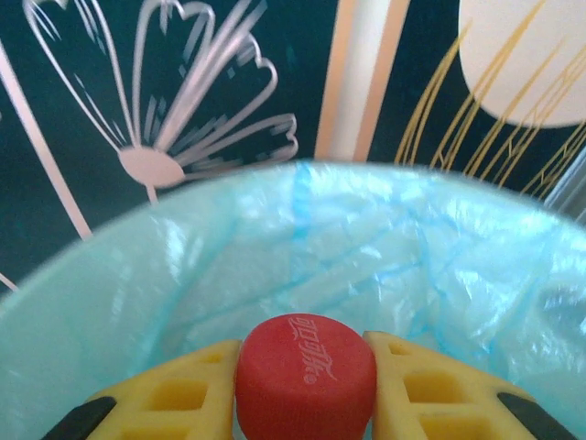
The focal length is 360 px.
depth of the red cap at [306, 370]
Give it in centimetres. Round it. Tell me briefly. 7 cm.
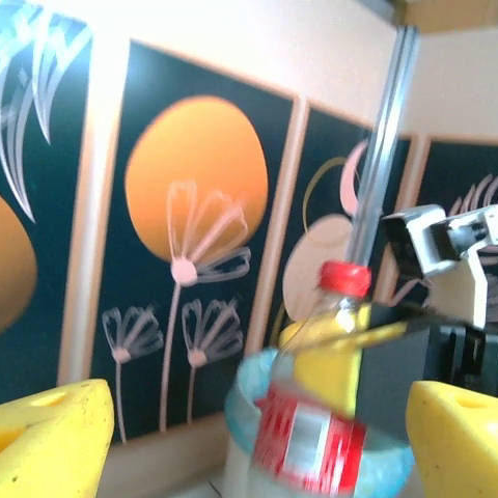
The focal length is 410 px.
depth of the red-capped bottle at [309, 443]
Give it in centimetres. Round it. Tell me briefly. 22 cm.
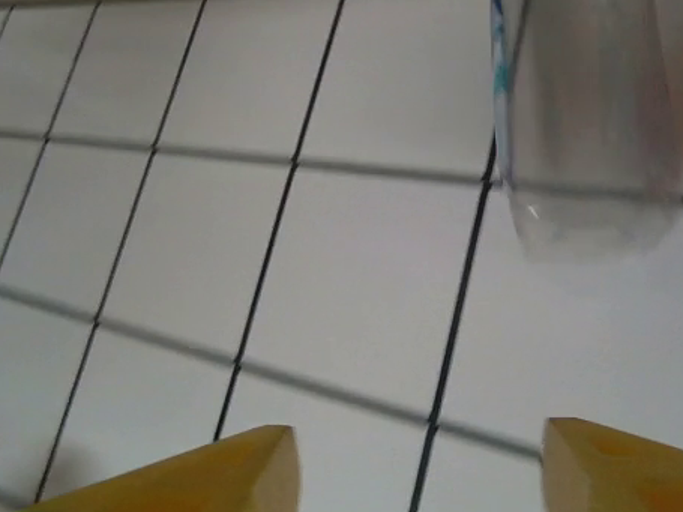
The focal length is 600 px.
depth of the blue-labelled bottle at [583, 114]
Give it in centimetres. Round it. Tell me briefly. 24 cm.
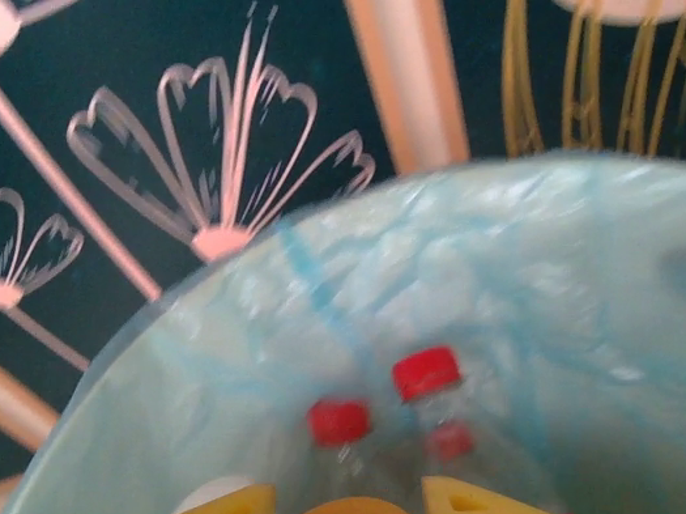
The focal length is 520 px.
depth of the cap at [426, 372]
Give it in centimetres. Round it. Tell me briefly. 22 cm.
